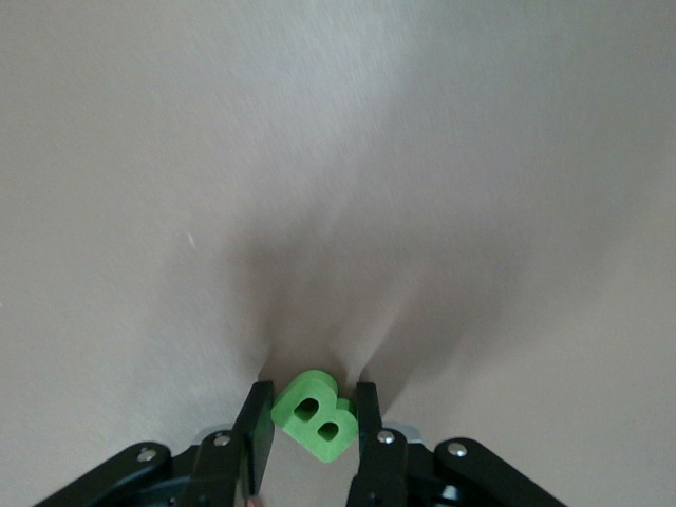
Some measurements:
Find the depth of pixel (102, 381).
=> 15.8 cm.
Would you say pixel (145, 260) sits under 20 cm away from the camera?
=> Yep.
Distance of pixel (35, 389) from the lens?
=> 15.9 cm.
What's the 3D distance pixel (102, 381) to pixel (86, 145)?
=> 9.0 cm.
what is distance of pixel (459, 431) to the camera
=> 16.0 cm.
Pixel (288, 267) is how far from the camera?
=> 15.0 cm.
